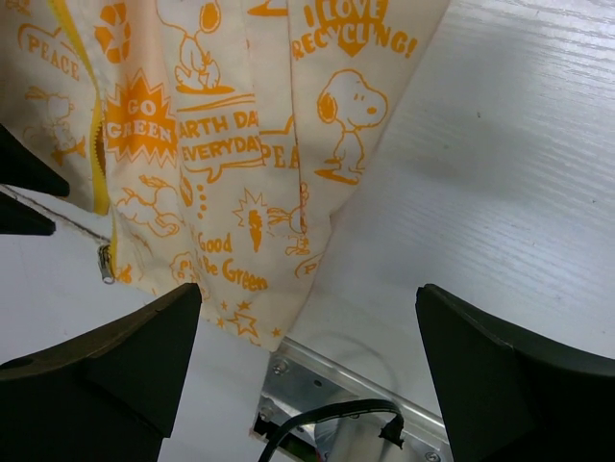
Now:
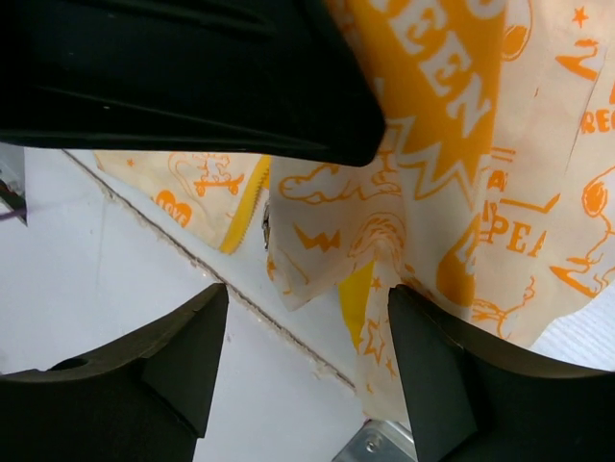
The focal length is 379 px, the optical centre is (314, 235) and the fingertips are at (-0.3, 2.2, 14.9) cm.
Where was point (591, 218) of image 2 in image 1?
[328, 124]
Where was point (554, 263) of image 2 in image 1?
[317, 167]
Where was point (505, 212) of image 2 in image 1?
[265, 140]
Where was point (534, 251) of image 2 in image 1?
[292, 164]
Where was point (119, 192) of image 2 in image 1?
[24, 194]
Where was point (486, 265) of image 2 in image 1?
[268, 182]
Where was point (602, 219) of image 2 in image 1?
[337, 123]
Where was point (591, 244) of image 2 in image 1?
[333, 146]
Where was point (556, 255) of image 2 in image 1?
[314, 161]
